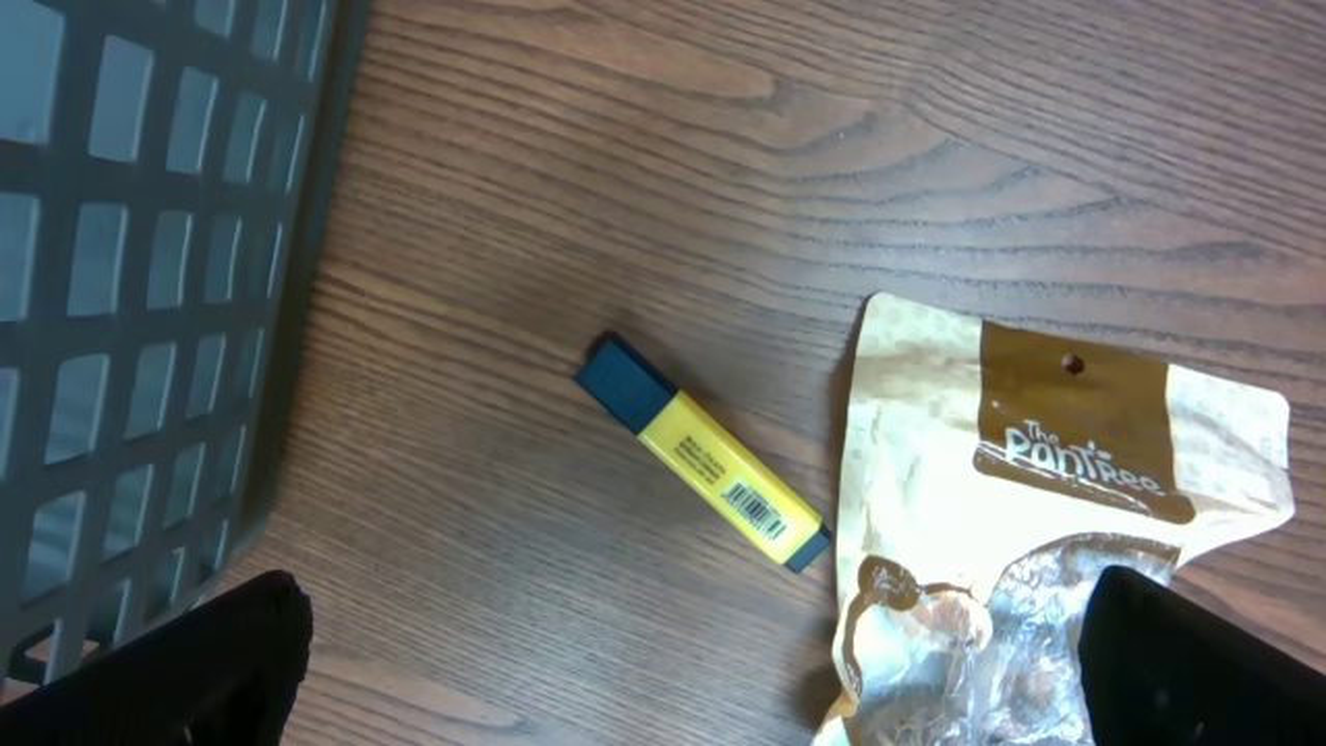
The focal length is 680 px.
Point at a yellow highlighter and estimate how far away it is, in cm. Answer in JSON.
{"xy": [705, 481], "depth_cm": 25.5}
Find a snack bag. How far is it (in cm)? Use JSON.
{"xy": [1057, 517], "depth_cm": 22.6}
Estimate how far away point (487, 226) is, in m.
0.264
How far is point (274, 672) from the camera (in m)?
0.084
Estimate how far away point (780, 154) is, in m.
0.251
